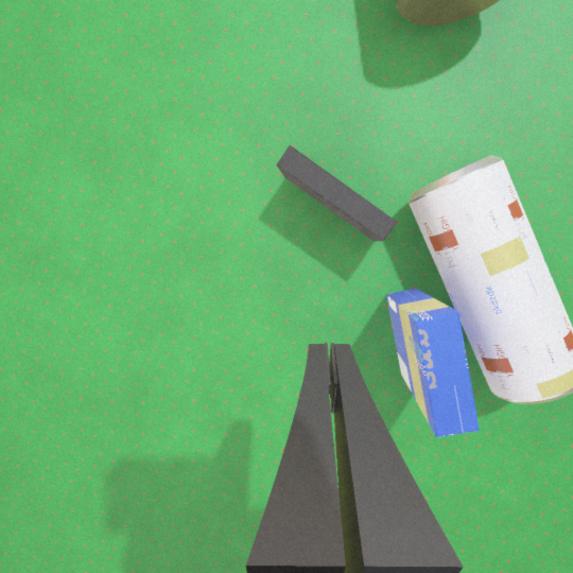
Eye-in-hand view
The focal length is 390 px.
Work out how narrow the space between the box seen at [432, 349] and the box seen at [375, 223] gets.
3.6 cm
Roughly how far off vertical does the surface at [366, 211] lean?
90 deg
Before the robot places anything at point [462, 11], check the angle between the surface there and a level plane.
90 deg
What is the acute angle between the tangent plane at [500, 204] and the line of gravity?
71 deg
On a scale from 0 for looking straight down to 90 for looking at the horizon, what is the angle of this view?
9 deg
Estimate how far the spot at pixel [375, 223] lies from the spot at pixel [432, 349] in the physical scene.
7.4 cm
